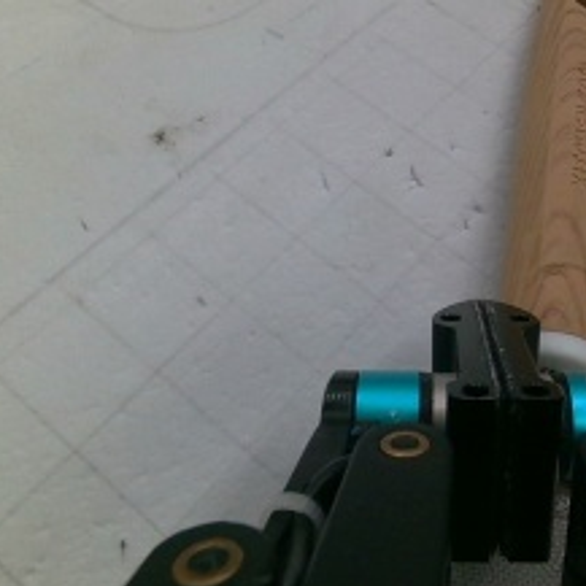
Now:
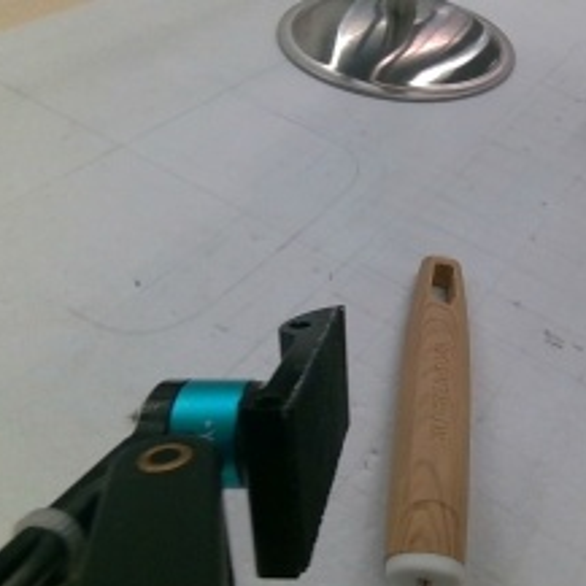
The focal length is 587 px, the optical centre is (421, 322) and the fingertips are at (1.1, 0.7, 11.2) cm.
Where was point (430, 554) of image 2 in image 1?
[566, 336]
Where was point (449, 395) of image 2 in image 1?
out of view
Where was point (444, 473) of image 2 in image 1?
out of view
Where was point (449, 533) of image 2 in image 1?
out of view
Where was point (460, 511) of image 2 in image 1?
out of view
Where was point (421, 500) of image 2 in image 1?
[557, 263]
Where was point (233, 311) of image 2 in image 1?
[290, 13]
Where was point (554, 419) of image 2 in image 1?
out of view
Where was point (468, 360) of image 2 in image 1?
out of view
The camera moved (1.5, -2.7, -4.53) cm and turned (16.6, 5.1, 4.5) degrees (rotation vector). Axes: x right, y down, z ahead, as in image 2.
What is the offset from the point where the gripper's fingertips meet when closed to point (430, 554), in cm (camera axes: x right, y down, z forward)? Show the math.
Same point in image 1: (566, 336)
Lens distortion: small
Corrected for the turn = (566, 336) rotated by (-16.6, -5.1, -4.5) degrees = (524, 500)
Shift in x = 524 - 430 = 94 px
Pixels from centre = 524 - 421 = 103 px
Depth = (focal length × move right - pixels from centre × move ahead) / shift = (587 × 1.5 - 103 × (-4.53)) / 94 = (880.5 - (-466.59)) / 94 = 1347.09 / 94 = 14.3 cm
Right of the camera = (x - centre x) × depth / focal length = (430 - 421) × 14.3 / 587 = 0.2 cm
Down from the camera = (y - centre y) × depth / focal length = (554 - 322) × 14.3 / 587 = 5.7 cm
From the fingertips = (right, down, depth) - fingertips = (0.2, 5.7, 14.3) - (1.1, 0.7, 11.2) = (-0.9, 5.0, 3.1) cm
Between the fingers? no
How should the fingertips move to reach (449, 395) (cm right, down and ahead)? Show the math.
Same point in image 1: out of view, so can't triangulate
Depth by eye ≈ 17.6 cm
Right of the camera = (x - centre x) × depth / focal length = (449 - 421) × 17.6 / 587 = 0.8 cm
Down from the camera = (y - centre y) × depth / focal length = (395 - 322) × 17.6 / 587 = 2.2 cm
From the fingertips = (right, down, depth) - fingertips = (0.8, 2.2, 17.6) - (1.1, 0.7, 11.2) = (-0.3, 1.5, 6.4) cm
Between the fingers? no
